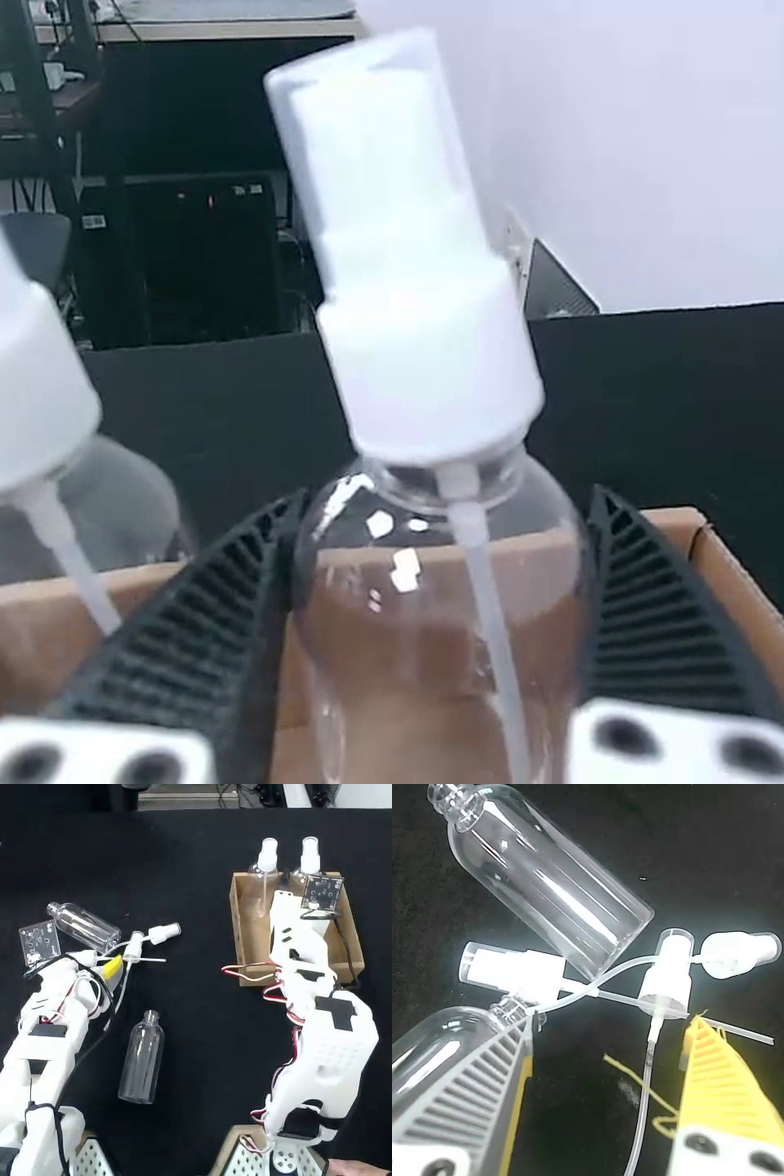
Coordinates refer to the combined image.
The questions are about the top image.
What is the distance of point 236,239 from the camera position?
1.406 meters

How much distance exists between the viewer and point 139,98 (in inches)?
56.68

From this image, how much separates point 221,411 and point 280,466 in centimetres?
4.8

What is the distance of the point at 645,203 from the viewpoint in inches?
31.58

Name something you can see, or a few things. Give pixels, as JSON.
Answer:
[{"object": "clear bottle", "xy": [422, 606]}]

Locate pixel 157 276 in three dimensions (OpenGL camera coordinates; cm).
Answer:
(-44.8, 22.0, -142.3)

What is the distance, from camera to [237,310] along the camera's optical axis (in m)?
1.476

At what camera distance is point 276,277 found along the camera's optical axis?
4.777 feet

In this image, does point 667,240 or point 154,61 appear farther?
point 154,61

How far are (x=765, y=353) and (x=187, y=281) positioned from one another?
4.124 feet

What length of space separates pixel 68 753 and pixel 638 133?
2.780ft

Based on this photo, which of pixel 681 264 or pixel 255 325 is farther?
pixel 255 325

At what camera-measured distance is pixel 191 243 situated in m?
1.399

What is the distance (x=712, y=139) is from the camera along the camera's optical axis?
685mm

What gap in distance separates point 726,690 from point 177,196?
1.392 meters

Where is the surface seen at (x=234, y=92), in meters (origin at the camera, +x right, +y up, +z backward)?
(-0.323, 0.616, -1.526)

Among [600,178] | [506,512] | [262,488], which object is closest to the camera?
[506,512]

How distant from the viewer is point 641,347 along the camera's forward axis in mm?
344
